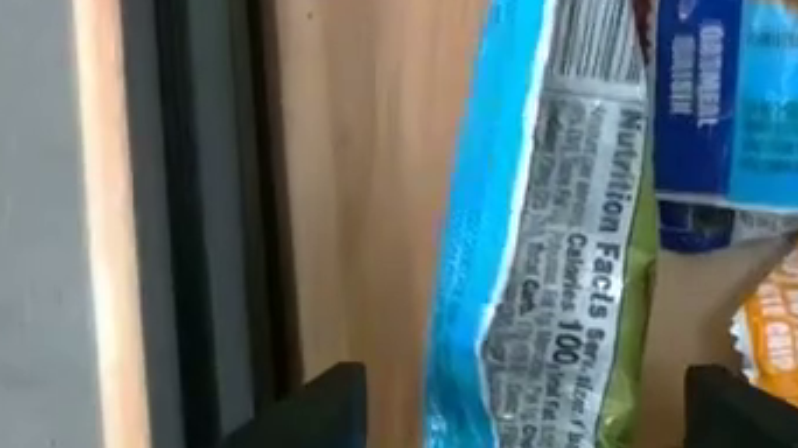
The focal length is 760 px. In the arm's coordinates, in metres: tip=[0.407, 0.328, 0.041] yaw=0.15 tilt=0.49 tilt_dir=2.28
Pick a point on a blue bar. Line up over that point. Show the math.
Blue bar: pixel (521, 304)
Spot straight below the gripper: (526, 395)
Error right in the picture ≈ 0.000 m
Error up in the picture ≈ 0.013 m
Picture right, in the arm's axes = (cos(yaw), sin(yaw)) = (cos(0.15), sin(0.15)) = (0.989, 0.149)
Picture up, in the arm's axes = (-sin(yaw), cos(yaw)) = (-0.149, 0.989)
Move = error right · picture right + error up · picture up = 0.000 · (0.989, 0.149) + 0.013 · (-0.149, 0.989) = (-0.002, 0.013) m
Target = tip + move = (0.407, 0.328) + (-0.002, 0.013) = (0.405, 0.341) m
Distance to move = √((-0.002)² + 0.013²) = 0.013 m
Already lined up (within 0.02 m)? 0.013 < 0.02, so yes
